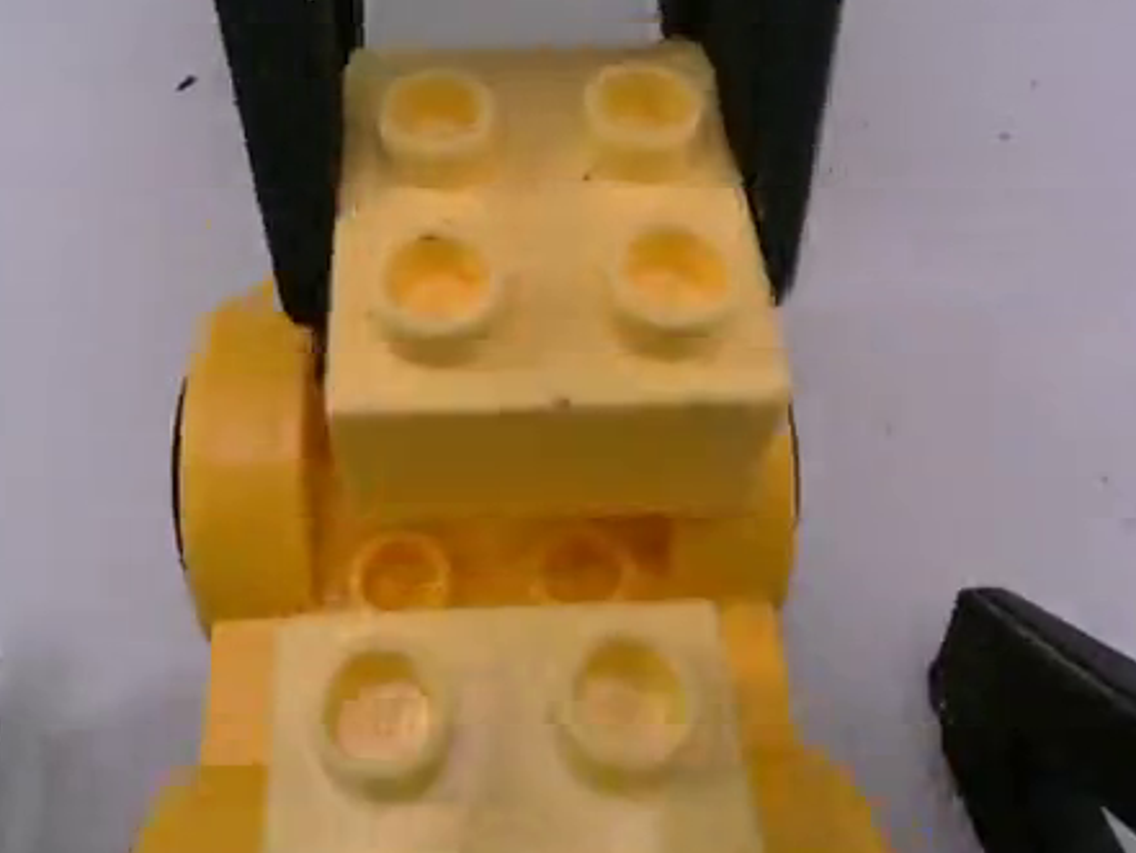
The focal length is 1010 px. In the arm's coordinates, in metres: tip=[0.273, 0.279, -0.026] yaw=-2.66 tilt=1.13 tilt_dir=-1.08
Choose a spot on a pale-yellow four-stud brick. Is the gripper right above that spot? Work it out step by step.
Pale-yellow four-stud brick: pixel (557, 310)
Spot straight below the gripper: (469, 653)
Gap right in the picture ≈ 0.008 m
Gap up in the picture ≈ 0.011 m
Picture right, in the arm's axes = (cos(yaw), sin(yaw)) = (cos(-2.66), sin(-2.66)) = (-0.886, -0.463)
Picture up, in the arm's axes = (-sin(yaw), cos(yaw)) = (0.463, -0.886)
Move = gap right × picture right + gap up × picture up = 0.008 × (-0.886, -0.463) + 0.011 × (0.463, -0.886) = (-0.002, -0.013) m
Target = tip + move = (0.273, 0.279) + (-0.002, -0.013) = (0.271, 0.266) m
Distance to move = √((-0.002)² + (-0.013)²) = 0.013 m
Lined up (within 0.02 m)? 0.013 < 0.02, so yes
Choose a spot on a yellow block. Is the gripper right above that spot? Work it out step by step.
Yellow block: pixel (557, 454)
Spot straight below the gripper: (469, 653)
Gap right in the picture ≈ 0.007 m
Gap up in the picture ≈ 0.003 m
Picture right, in the arm's axes = (cos(yaw), sin(yaw)) = (cos(-2.66), sin(-2.66)) = (-0.886, -0.463)
Picture up, in the arm's axes = (-sin(yaw), cos(yaw)) = (0.463, -0.886)
Move = gap right × picture right + gap up × picture up = 0.007 × (-0.886, -0.463) + 0.003 × (0.463, -0.886) = (-0.005, -0.006) m
Target = tip + move = (0.273, 0.279) + (-0.005, -0.006) = (0.268, 0.273) m
Distance to move = √((-0.005)² + (-0.006)²) = 0.008 m
Lined up (within 0.02 m)? 0.008 < 0.02, so yes
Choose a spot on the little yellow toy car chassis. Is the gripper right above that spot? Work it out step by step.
Little yellow toy car chassis: pixel (248, 465)
Spot straight below the gripper: (469, 653)
Gap right in the picture ≈ -0.019 m
Gap up in the picture ≈ 0.011 m
Picture right, in the arm's axes = (cos(yaw), sin(yaw)) = (cos(-2.66), sin(-2.66)) = (-0.886, -0.463)
Picture up, in the arm's axes = (-sin(yaw), cos(yaw)) = (0.463, -0.886)
Move = gap right × picture right + gap up × picture up = -0.019 × (-0.886, -0.463) + 0.011 × (0.463, -0.886) = (0.022, -0.001) m
Target = tip + move = (0.273, 0.279) + (0.022, -0.001) = (0.295, 0.278) m
Distance to move = √(0.022² + (-0.001)²) = 0.022 m
Lined up (within 0.02 m)? 0.022 ≥ 0.02, so no
